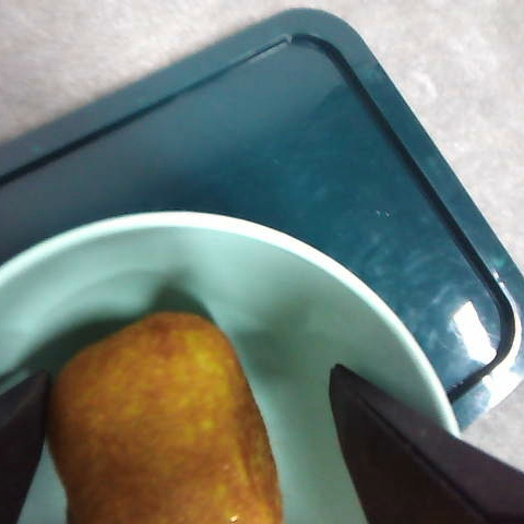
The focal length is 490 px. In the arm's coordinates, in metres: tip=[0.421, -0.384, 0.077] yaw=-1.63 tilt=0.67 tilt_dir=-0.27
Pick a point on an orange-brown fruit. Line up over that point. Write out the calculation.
Orange-brown fruit: pixel (163, 420)
Spot straight below the gripper: (196, 381)
Error right in the image ≈ -0.009 m
Error up in the image ≈ -0.010 m
Image right, in the arm's axes = (cos(yaw), sin(yaw)) = (cos(-1.63), sin(-1.63)) = (-0.059, -0.998)
Image up, in the arm's axes = (-sin(yaw), cos(yaw)) = (0.998, -0.059)
Move = error right · image right + error up · image up = -0.009 · (-0.059, -0.998) + (-0.010) · (0.998, -0.059) = (-0.009, 0.010) m
Goal = tip + move = (0.421, -0.384) + (-0.009, 0.010) = (0.412, -0.374) m
Distance to move = √((-0.009)² + 0.010²) = 0.013 m
Lined up before moving (within 0.02 m)? 0.013 < 0.02, so yes
